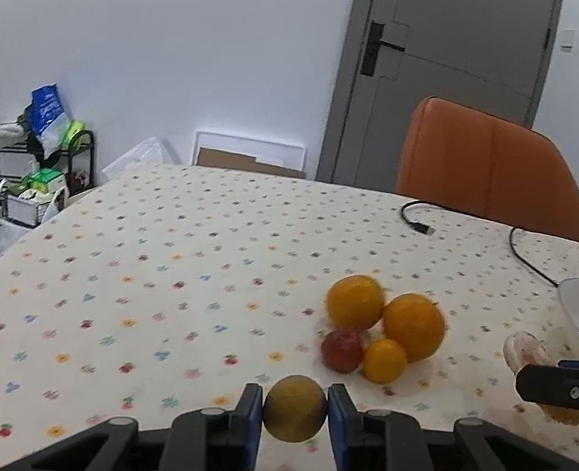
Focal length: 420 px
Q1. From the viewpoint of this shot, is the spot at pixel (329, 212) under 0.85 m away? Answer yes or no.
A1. Yes

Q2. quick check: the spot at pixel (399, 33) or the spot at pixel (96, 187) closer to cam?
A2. spot at pixel (399, 33)

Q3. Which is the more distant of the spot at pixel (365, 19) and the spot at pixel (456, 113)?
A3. spot at pixel (365, 19)

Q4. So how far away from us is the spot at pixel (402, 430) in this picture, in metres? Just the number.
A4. 0.09

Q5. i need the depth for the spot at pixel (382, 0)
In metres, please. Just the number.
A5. 1.48

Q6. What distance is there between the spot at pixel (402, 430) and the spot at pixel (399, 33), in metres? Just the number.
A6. 1.74

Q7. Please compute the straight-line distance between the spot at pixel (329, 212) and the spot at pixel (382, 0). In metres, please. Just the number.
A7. 1.43

